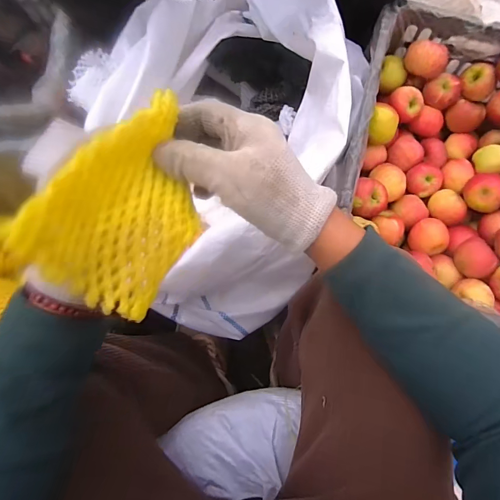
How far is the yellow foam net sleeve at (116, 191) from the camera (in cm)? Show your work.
Endpoints: (172, 93), (44, 281)
Real size: about 12.7 cm
Size in the image = sqrt((172 - 44)^2 + (281 - 93)^2) = 227 px
Focal length: about 360 px
Depth = focal length * real size / size in the image = 360 * 12.7 / 227 = 20.1 cm
